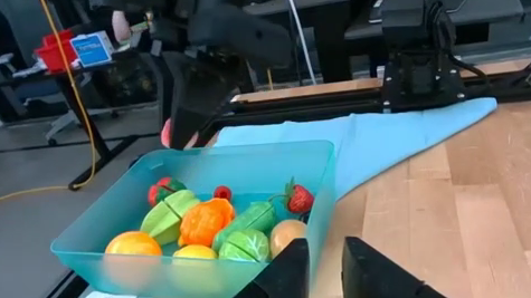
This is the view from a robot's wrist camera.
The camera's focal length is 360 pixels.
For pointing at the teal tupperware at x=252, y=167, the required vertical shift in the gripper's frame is down.
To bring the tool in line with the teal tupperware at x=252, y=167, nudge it left.
